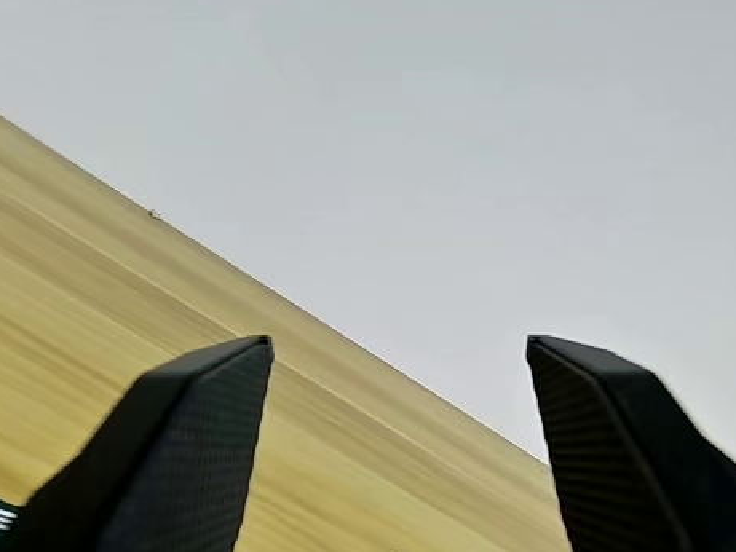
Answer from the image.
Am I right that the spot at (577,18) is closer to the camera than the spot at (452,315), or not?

Yep.

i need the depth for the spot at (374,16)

~0.531 m.

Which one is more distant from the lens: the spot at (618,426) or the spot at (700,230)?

The spot at (700,230).

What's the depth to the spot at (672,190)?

~0.536 m.

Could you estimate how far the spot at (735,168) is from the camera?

~0.522 m.

